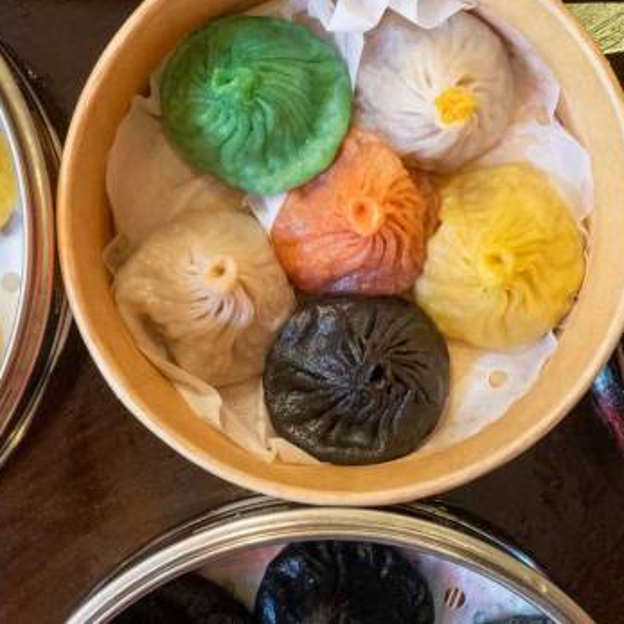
**I want to know how far the green dumpling near (256,103) is from the camera.
[A] 49.0 centimetres
[B] 34.0 centimetres**
A

**Estimate the camera's range to the black dumpling near (356,380).
[A] 15.8 centimetres
[B] 48.9 centimetres
[C] 27.8 centimetres**
B

**please estimate depth for the white parchment paper liner near (518,144)
[A] 26.5 centimetres
[B] 52.2 centimetres**
B

**Let me know whether the point at (267,4) is farther from the camera than 71 centimetres.
[A] No
[B] Yes**
A

**In this picture, how far from the camera is the point at (576,222)?
[A] 93.6 centimetres
[B] 51.0 centimetres**
B

**Give the depth of the point at (254,405) relative to the camera.
[A] 51.1 centimetres
[B] 110.8 centimetres**
A

**From the white parchment paper liner near (518,144), how far is the black dumpling near (356,380)?
[A] 18.8 centimetres
[B] 9.7 centimetres**
B

